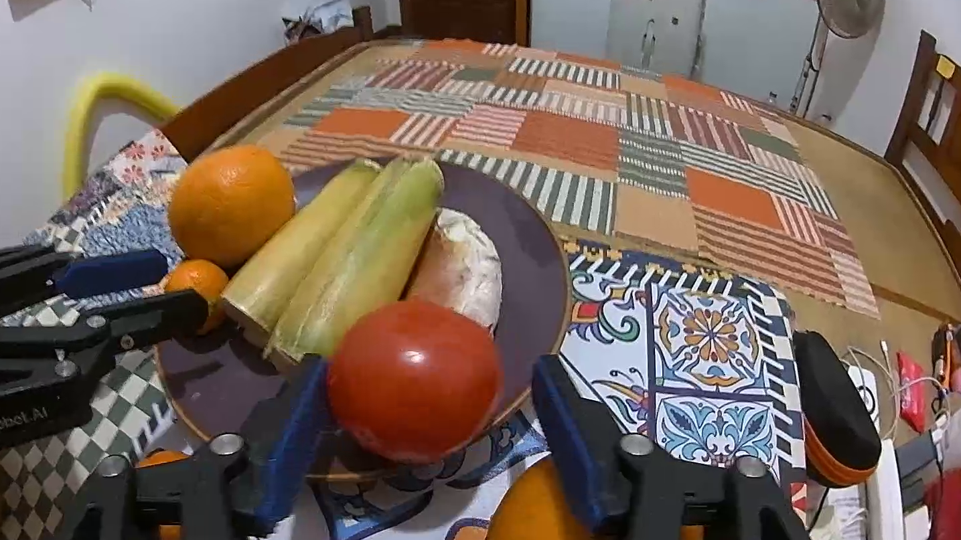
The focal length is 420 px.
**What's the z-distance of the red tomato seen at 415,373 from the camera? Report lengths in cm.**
9.7cm.

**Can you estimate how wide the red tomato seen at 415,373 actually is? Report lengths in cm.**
4.5cm.

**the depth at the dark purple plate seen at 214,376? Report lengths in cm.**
15.7cm.

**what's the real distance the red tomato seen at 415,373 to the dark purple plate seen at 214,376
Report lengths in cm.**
10.9cm.

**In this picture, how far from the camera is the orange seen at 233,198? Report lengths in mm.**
167mm.

